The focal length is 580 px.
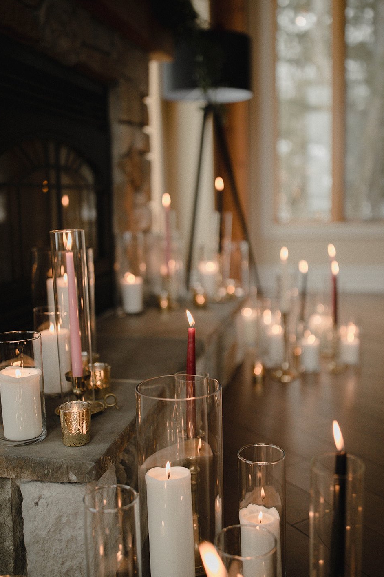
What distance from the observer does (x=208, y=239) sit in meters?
4.96

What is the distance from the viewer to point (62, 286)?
132 centimetres

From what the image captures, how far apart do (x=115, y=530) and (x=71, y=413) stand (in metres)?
0.29

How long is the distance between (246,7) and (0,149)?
3920mm

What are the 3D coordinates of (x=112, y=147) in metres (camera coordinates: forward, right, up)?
(2.54, -0.35, 0.62)

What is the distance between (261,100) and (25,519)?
4.50 metres

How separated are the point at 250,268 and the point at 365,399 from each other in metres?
2.44

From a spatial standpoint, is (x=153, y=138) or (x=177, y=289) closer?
(x=177, y=289)

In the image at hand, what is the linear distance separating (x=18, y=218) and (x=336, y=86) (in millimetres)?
3818

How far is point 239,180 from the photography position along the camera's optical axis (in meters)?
4.78

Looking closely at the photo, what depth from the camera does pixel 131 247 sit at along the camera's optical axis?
102 inches

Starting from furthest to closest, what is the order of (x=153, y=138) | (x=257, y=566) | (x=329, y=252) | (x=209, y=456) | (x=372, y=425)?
(x=153, y=138)
(x=329, y=252)
(x=372, y=425)
(x=209, y=456)
(x=257, y=566)

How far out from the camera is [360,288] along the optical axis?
489cm

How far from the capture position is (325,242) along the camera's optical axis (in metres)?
5.02

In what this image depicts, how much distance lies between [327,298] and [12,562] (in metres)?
3.38

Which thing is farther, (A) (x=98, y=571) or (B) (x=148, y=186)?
(B) (x=148, y=186)

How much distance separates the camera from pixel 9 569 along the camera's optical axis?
107 centimetres

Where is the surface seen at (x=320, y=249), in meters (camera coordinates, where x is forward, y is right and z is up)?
(5.03, 1.12, 0.34)

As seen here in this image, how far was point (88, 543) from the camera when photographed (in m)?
0.86

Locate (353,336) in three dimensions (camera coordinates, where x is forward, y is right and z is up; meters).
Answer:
(2.55, 0.72, -0.21)

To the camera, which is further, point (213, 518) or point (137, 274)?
point (137, 274)

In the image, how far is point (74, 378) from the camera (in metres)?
1.18

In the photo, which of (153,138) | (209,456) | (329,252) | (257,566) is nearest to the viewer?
(257,566)
